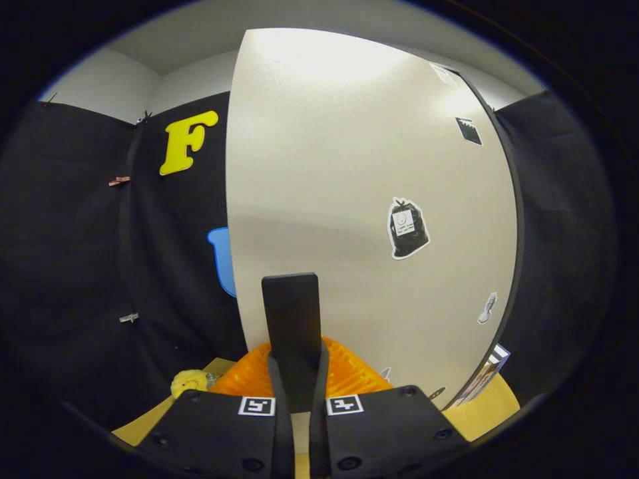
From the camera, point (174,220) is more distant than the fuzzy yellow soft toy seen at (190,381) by 0.27 m.
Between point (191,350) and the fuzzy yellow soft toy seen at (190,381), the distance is 0.33 m.
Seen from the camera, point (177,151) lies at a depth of 0.67 m.
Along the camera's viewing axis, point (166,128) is 0.66 m out.
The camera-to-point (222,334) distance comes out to 0.68 m.
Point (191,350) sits 0.69 m from the camera.
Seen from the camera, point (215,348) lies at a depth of 0.69 m.
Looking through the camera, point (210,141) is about 0.67 m away.
